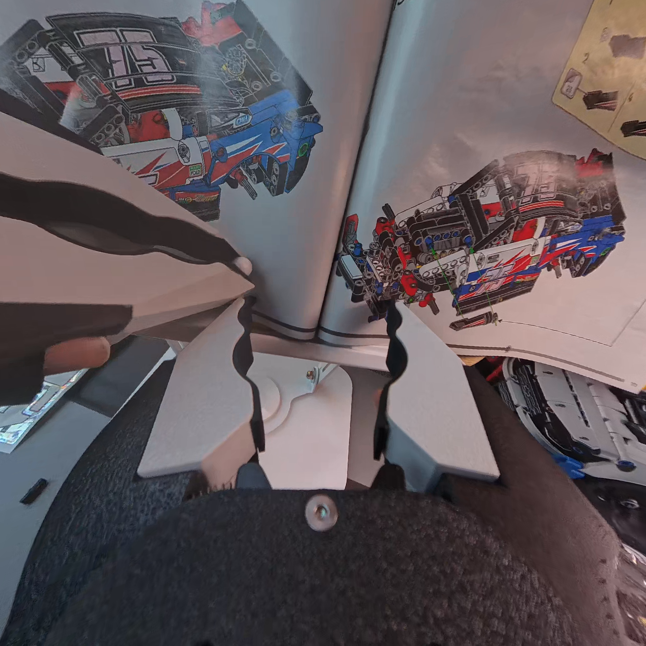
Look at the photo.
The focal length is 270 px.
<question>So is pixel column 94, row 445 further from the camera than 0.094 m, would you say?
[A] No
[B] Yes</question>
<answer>A</answer>
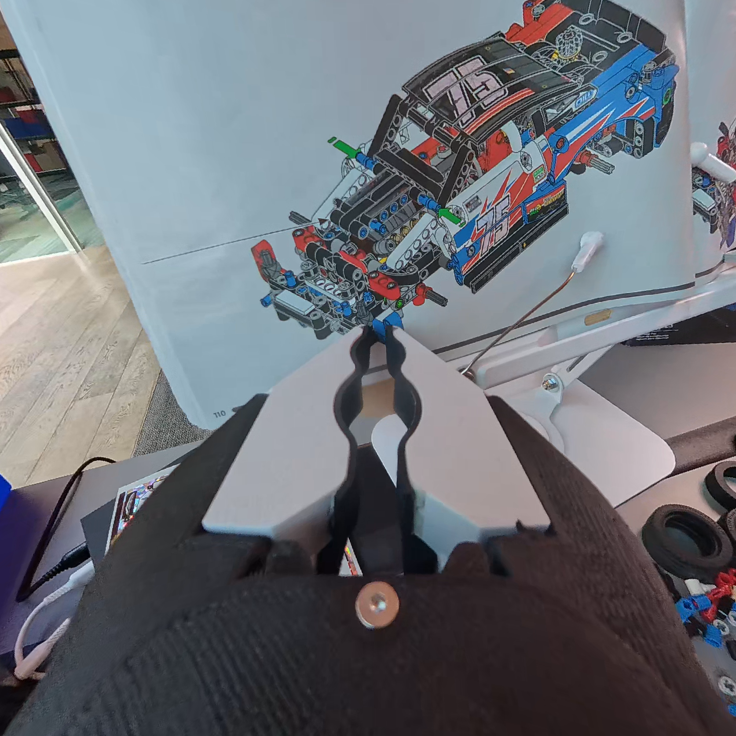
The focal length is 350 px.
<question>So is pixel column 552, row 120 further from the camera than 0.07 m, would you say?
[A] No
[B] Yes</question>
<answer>B</answer>
